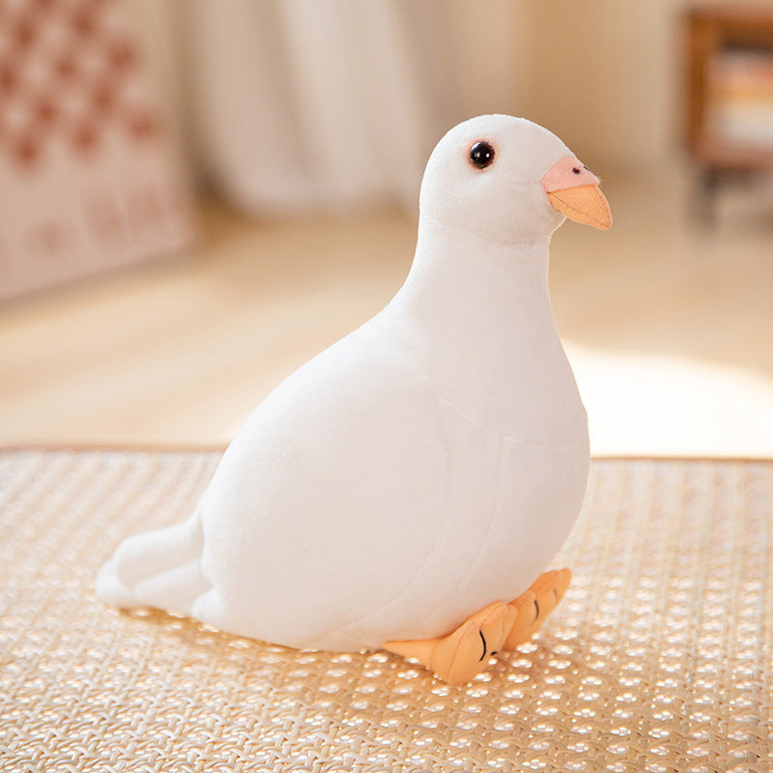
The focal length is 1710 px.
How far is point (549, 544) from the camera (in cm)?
71.4
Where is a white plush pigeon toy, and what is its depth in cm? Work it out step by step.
Location: (410, 443)
Edges: (282, 641), (580, 161)
Span in the image = √((580 - 282)² + (641 - 161)²) = 565 px
Real span ≈ 23.0 cm
Distance from the camera = focal length · real span / span in the image = 1710 · 23.0 / 565 = 69.6 cm
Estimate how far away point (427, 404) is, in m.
0.691
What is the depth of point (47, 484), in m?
0.939
